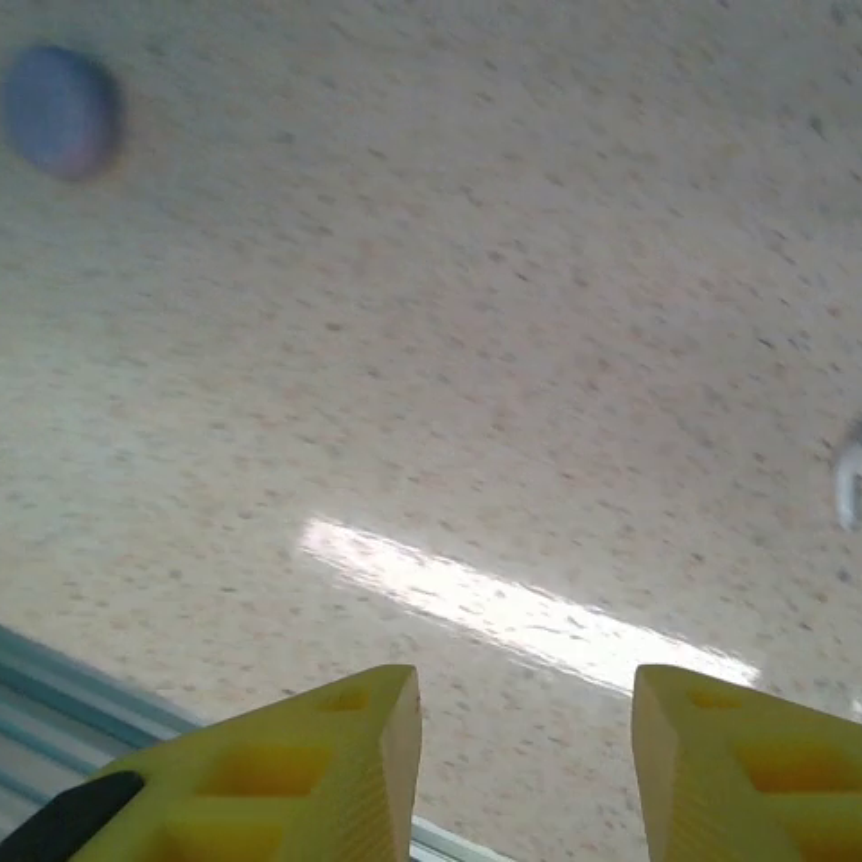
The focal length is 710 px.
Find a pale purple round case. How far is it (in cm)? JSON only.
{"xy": [61, 110], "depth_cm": 27.5}
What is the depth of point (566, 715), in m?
0.264
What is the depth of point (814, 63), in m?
0.214
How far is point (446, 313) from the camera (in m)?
0.259
